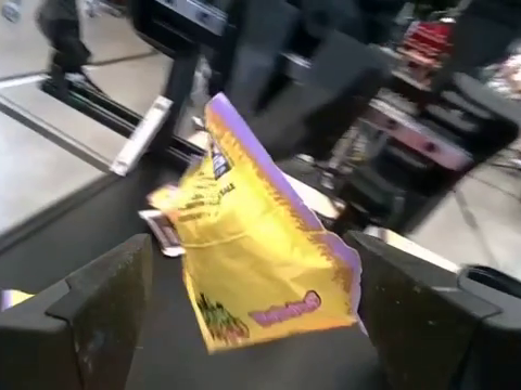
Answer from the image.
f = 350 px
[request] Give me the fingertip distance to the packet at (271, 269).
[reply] 1.6 centimeters
